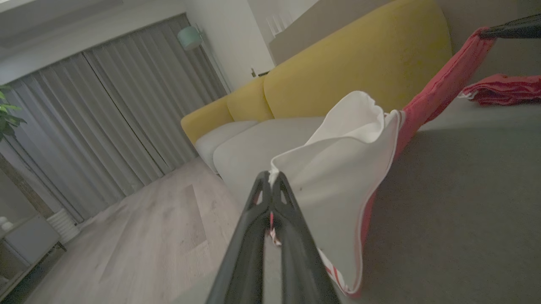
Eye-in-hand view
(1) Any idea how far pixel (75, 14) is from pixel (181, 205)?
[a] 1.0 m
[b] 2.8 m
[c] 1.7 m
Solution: b
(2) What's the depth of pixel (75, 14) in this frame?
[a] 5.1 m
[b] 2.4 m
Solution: b
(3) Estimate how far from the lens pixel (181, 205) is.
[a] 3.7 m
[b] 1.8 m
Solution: b
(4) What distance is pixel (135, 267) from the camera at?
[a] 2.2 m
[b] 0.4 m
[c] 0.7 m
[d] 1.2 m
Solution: d
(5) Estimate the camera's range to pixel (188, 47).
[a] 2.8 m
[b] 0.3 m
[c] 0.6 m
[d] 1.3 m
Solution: a
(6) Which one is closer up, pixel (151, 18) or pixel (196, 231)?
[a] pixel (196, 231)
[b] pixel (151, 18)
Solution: a
